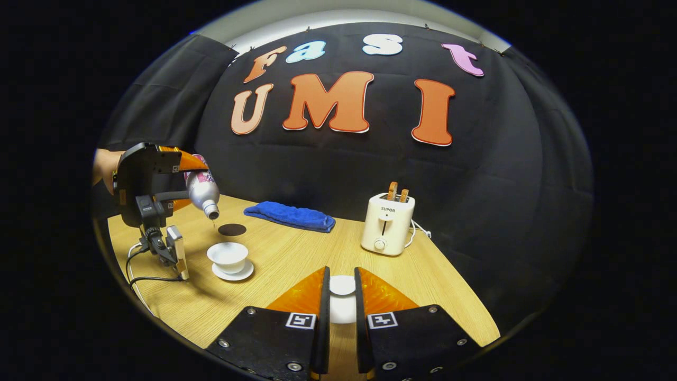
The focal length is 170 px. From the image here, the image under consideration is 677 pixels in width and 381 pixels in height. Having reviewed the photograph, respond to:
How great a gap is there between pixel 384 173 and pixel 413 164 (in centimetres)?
11.4

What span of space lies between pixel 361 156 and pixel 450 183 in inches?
13.74

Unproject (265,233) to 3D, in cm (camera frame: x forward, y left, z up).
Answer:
(50.1, 24.2, -14.4)

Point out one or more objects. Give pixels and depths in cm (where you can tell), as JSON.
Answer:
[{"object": "cream toaster", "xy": [387, 226], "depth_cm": 40.8}, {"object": "table", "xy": [296, 264], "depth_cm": 35.5}, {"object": "dark round coaster", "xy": [232, 229], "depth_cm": 47.7}, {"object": "blue towel", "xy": [290, 216], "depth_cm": 61.6}, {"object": "white teacup lid", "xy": [342, 299]}]

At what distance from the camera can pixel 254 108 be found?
69.6 centimetres

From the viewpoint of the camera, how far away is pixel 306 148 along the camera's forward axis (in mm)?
664

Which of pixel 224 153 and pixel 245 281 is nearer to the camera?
pixel 245 281

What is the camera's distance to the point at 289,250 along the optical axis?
42.4cm

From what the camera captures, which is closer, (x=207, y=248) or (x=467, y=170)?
(x=207, y=248)

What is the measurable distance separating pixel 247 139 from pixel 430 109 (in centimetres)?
84.6

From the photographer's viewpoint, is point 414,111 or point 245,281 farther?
point 414,111

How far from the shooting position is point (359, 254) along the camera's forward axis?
432 millimetres

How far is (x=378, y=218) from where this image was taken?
414 millimetres

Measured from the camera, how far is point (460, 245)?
537mm

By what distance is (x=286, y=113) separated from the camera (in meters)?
0.654

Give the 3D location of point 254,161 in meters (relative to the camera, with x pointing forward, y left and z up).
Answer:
(0.754, 0.429, 0.188)

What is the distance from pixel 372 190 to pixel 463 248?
1.612 feet

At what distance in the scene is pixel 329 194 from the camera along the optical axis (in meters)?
0.686
